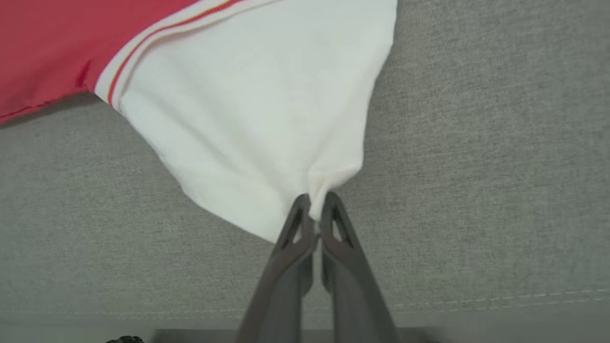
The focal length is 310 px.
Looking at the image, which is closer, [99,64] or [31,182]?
[99,64]

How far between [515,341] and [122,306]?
0.674 feet

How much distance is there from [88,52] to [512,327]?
0.246 m

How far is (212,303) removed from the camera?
0.164 meters

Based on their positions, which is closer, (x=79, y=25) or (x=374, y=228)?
(x=374, y=228)

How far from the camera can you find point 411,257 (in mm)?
138

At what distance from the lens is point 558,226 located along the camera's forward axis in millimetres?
124

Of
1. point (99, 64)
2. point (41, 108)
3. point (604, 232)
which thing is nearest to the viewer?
point (604, 232)

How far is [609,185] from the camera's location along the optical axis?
0.119 m

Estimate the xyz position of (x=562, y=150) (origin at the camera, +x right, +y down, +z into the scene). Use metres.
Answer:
(0.104, -0.009, 0.123)

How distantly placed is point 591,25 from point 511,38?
3.1cm

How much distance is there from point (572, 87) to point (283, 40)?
0.399 ft

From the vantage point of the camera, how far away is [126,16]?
15.8 centimetres

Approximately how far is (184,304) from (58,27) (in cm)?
17.0

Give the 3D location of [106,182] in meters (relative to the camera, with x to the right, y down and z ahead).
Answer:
(-0.113, 0.006, 0.173)

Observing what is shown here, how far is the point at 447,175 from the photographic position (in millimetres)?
133

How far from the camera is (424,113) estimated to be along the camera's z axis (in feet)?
0.442

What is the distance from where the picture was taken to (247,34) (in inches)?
5.65

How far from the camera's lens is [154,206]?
166 mm

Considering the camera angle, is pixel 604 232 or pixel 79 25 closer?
pixel 604 232

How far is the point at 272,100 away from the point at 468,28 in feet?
0.293

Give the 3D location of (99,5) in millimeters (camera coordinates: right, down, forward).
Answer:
(-110, -89, 163)

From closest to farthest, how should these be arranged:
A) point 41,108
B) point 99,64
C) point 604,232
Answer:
point 604,232 → point 99,64 → point 41,108
